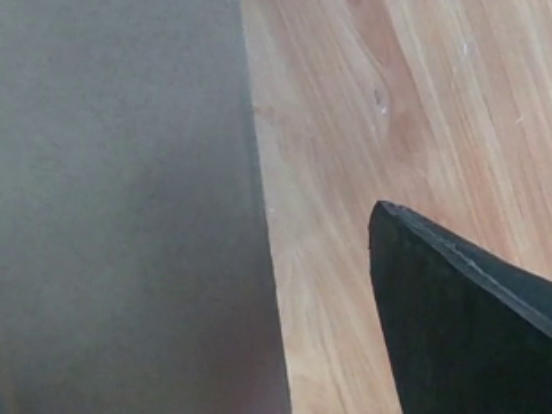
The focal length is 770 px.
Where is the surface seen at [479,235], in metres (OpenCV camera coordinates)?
(0.088, 0.011, 0.364)

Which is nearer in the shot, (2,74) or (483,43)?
(2,74)

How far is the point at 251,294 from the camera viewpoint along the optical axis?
128 mm

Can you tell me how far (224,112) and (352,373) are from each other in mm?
286

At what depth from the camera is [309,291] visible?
1.172 feet

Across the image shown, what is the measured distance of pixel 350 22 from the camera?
308 millimetres

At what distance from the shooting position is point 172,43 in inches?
4.12

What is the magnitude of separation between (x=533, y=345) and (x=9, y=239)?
0.208 feet

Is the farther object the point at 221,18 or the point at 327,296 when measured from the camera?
the point at 327,296

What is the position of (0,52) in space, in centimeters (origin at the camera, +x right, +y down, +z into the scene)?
(-3.4, -1.9, 9.0)

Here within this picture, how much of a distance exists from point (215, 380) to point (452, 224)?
0.810 ft

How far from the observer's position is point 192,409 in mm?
126

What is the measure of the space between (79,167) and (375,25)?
0.229 metres

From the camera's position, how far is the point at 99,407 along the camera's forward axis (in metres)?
0.114

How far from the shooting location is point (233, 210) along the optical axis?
0.396ft

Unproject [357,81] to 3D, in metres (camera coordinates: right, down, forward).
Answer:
(0.032, -0.051, 0.319)

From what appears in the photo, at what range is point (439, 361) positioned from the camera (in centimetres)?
11.8

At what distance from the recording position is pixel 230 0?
0.356ft

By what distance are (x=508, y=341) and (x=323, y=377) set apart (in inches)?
11.40

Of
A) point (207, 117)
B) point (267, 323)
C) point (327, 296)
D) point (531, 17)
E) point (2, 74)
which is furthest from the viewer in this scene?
point (327, 296)

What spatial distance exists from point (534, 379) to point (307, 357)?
0.286 meters

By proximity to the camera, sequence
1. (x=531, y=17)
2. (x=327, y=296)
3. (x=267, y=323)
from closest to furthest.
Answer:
(x=267, y=323), (x=531, y=17), (x=327, y=296)

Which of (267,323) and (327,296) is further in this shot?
(327,296)
